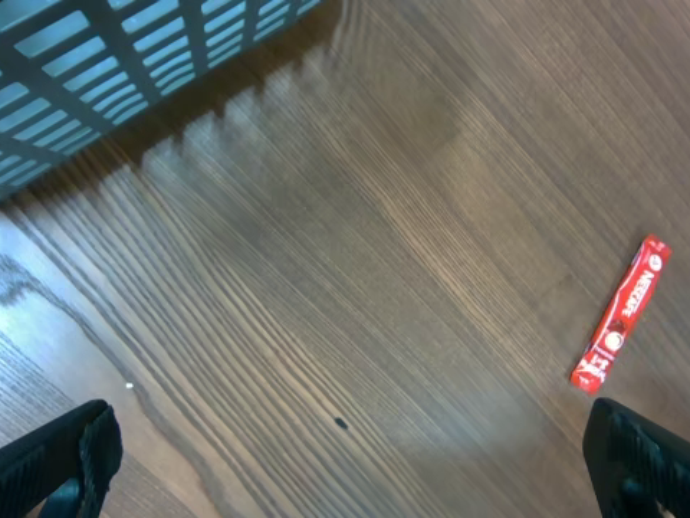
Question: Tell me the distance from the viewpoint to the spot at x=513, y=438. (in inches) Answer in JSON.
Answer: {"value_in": 16.3}

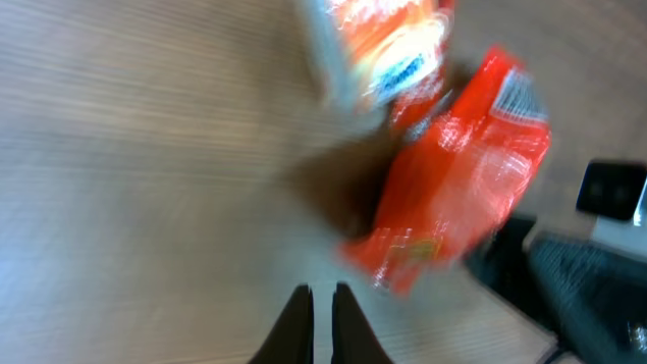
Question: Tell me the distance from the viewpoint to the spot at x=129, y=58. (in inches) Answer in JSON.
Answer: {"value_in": 5.2}

